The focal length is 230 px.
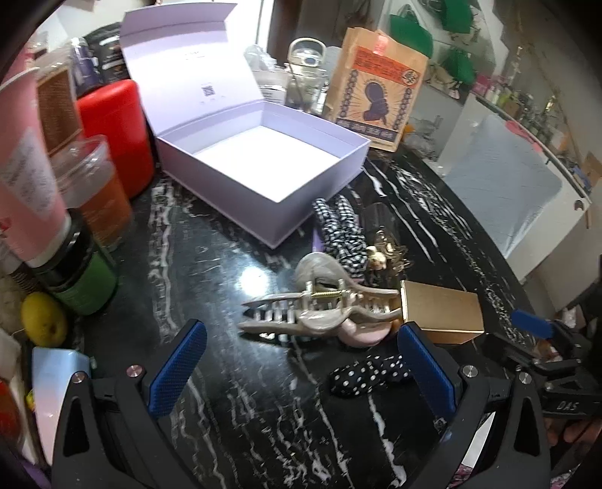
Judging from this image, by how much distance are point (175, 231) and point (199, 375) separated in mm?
153

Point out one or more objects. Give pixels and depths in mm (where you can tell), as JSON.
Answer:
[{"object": "red canister", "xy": [117, 132]}, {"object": "black marble table", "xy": [226, 395], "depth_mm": 144}, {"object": "polka-dot bow", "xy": [369, 374], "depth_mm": 150}, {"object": "gold box", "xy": [442, 312], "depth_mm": 170}, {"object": "lemon", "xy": [43, 320]}, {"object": "checked scrunchie", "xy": [342, 233], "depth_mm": 203}]

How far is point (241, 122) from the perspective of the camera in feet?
1.163

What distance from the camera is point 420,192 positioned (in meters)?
0.353

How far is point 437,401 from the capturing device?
2.41 inches

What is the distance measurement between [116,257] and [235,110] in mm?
295

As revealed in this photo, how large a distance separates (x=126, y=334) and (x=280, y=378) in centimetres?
13.9

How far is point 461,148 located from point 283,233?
1.783m

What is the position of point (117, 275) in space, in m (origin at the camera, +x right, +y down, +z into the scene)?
(-0.185, 0.021, 0.180)

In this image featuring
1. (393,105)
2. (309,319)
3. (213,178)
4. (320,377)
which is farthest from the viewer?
(393,105)

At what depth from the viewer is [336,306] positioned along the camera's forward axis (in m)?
0.143

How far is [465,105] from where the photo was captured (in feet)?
3.671

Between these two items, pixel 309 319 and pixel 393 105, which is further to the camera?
pixel 393 105

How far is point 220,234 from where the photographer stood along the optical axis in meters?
0.233

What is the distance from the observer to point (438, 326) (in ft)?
0.534

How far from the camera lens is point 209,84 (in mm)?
277

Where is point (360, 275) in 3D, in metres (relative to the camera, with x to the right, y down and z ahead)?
(0.053, 0.018, 0.198)

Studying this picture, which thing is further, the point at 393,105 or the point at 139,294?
the point at 393,105
